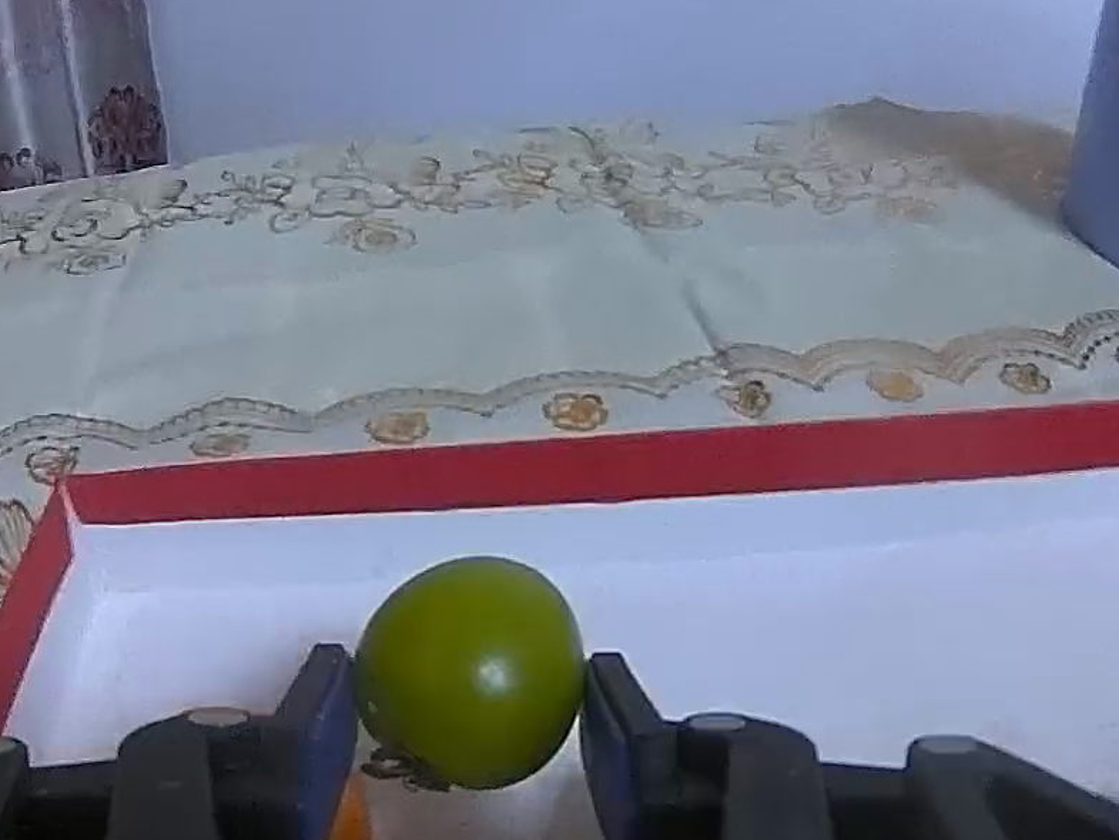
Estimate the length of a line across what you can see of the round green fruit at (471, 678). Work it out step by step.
Physical span: about 3.3 cm
Edges: (471, 556), (471, 790)
Span in pixels = 790 - 556 = 234 px
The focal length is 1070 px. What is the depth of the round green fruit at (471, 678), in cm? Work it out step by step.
Distance = focal length * physical span / span in pixels = 1070 * 3.3 / 234 = 15.1 cm
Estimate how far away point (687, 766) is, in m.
0.106
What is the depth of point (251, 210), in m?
0.455
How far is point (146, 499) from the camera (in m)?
0.242
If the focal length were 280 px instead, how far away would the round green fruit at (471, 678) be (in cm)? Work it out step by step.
Distance = focal length * physical span / span in pixels = 280 * 3.3 / 234 = 3.9 cm
